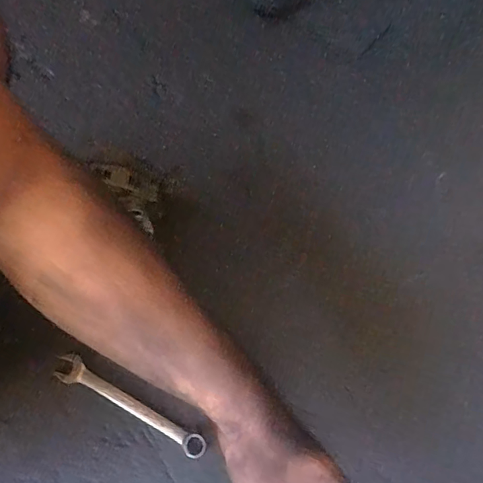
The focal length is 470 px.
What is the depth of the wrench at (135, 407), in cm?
56.6
